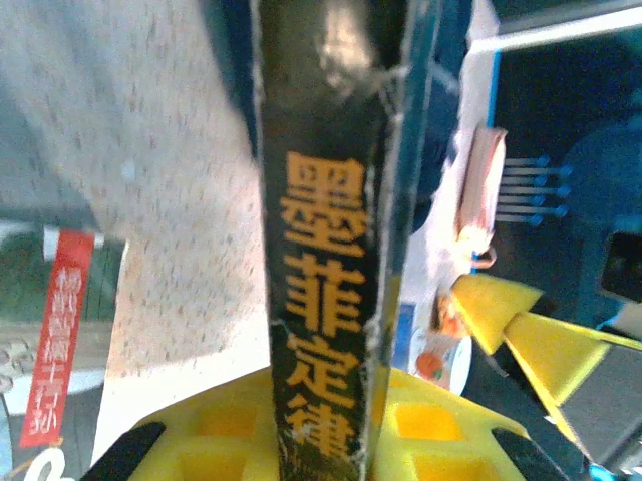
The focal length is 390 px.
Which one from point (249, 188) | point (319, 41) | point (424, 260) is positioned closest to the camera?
point (319, 41)

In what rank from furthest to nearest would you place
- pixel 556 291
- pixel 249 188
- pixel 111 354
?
1. pixel 556 291
2. pixel 249 188
3. pixel 111 354

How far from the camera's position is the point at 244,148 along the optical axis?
24.6 cm

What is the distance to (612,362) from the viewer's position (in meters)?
0.166

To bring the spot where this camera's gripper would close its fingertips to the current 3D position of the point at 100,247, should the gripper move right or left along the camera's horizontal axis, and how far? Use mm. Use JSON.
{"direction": "left", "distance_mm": 95}

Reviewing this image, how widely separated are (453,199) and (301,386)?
585 millimetres

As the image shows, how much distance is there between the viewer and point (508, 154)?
76.4 centimetres

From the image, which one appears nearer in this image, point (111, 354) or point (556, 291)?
point (111, 354)

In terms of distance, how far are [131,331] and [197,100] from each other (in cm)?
12.7

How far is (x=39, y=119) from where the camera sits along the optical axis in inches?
6.15

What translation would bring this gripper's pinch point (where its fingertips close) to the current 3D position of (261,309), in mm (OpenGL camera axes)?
(-43, -14, -178)

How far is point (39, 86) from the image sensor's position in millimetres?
155

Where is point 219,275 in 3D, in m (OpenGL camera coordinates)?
(-0.062, -0.021, -0.239)

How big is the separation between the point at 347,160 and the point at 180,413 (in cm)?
5.3

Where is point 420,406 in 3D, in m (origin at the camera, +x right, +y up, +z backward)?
(0.018, -0.030, -0.070)

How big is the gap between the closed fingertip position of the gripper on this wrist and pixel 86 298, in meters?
0.124

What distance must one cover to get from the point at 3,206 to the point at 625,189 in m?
0.818

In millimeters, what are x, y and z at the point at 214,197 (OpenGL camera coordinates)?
(-63, 25, -230)

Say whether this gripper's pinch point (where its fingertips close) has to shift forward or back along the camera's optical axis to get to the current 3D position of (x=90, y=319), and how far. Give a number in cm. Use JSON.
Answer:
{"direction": "forward", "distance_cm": 7.3}

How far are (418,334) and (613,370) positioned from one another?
0.338m

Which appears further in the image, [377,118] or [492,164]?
[492,164]

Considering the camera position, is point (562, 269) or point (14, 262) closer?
point (14, 262)

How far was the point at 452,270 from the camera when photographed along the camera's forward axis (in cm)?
62.4

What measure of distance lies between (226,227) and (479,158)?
527 millimetres

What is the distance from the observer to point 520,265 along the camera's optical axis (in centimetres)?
73.7

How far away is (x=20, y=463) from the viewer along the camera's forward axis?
153 mm

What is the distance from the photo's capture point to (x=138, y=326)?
198 millimetres
